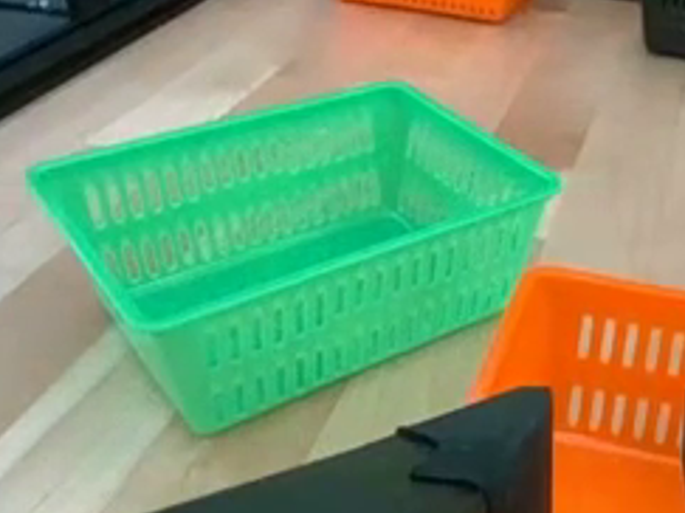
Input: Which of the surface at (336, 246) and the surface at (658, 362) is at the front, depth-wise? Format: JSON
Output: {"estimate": "surface at (658, 362)"}
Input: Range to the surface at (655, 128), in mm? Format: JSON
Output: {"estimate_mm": 503}
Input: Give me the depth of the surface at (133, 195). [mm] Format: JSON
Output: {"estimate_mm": 364}
